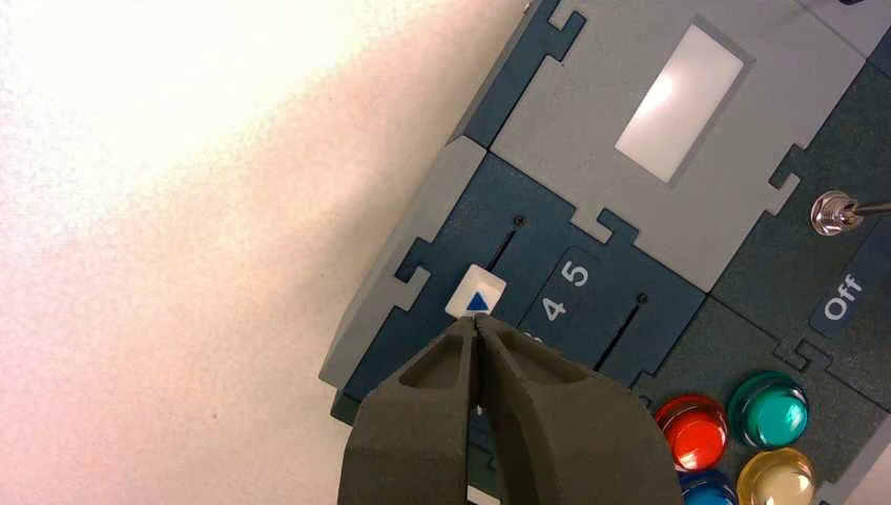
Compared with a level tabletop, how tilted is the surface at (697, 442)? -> About 6 deg
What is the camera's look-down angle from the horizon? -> About 79 deg
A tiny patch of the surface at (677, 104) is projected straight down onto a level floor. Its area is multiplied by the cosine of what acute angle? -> About 1 deg
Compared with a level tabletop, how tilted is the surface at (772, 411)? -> About 15 deg
